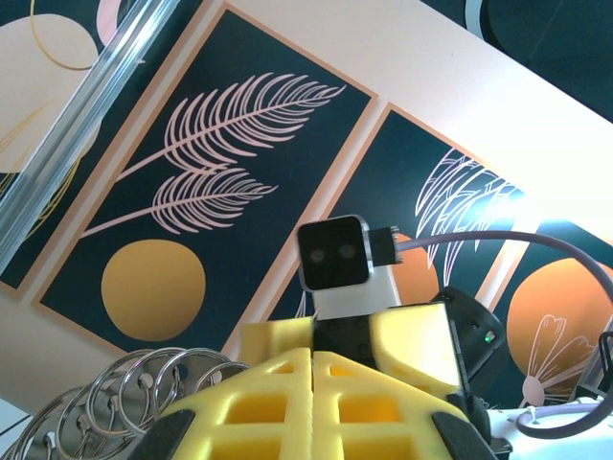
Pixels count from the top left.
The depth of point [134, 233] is 0.66 metres.
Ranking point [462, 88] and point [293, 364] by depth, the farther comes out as point [462, 88].
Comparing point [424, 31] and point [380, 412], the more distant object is point [424, 31].
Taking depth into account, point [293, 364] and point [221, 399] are 0.02 metres apart.
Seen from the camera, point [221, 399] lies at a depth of 0.07 metres.
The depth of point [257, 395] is 0.07 metres.
